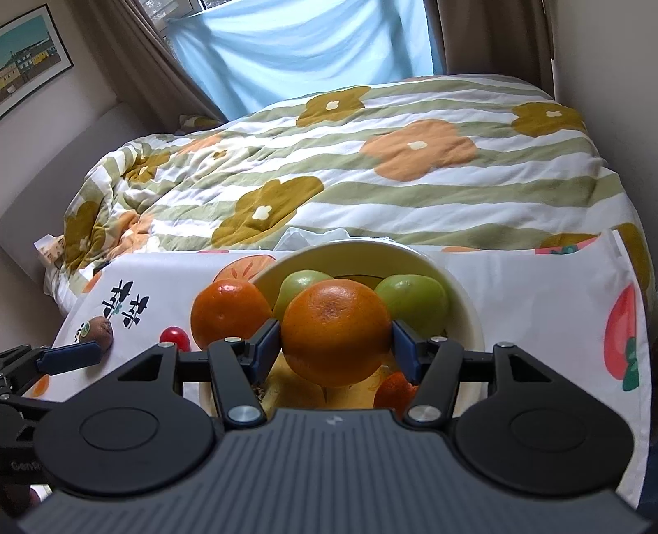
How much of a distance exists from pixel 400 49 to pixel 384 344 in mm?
1481

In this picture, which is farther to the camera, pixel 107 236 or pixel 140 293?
pixel 107 236

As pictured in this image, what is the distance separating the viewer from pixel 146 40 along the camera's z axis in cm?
110.9

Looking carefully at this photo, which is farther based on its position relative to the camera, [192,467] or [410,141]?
[410,141]

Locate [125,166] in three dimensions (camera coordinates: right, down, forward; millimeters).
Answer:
(-898, -372, 1070)

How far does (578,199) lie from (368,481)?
626mm

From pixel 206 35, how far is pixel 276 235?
1.395 metres

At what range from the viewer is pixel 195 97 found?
1.452 metres

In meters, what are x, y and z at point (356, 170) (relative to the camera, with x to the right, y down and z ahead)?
(0.056, -0.195, 0.713)

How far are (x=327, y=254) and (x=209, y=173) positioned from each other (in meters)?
0.903

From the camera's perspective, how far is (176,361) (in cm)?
7.8

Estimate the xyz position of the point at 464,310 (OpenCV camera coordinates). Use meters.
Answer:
(0.085, 0.037, 0.181)

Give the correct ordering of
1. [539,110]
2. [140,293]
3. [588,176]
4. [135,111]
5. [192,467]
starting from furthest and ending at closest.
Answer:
[135,111]
[539,110]
[588,176]
[140,293]
[192,467]

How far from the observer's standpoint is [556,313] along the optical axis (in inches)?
7.25

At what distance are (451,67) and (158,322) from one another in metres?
1.352

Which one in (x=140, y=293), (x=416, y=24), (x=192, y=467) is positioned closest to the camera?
(x=192, y=467)

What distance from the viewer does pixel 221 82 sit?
1.445m

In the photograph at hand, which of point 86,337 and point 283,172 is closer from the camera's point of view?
point 86,337

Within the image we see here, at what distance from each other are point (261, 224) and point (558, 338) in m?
0.642

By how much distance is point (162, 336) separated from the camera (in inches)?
10.35

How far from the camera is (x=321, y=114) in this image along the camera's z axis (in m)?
1.028

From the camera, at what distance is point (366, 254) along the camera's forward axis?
0.249m

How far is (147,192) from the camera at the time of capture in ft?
3.413
